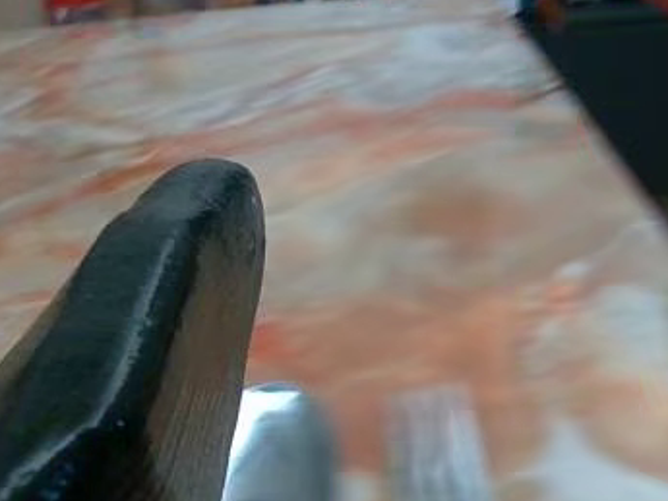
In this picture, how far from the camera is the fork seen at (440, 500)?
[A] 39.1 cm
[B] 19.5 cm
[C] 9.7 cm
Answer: B
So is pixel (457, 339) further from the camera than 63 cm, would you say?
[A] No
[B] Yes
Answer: A
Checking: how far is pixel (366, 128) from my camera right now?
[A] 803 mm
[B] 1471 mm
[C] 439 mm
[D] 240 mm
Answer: C
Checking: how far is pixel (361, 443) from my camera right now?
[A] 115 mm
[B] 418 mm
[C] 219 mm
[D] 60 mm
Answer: C
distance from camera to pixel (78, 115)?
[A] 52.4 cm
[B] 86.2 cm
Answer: A
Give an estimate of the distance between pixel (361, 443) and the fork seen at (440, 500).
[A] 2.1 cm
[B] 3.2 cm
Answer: B
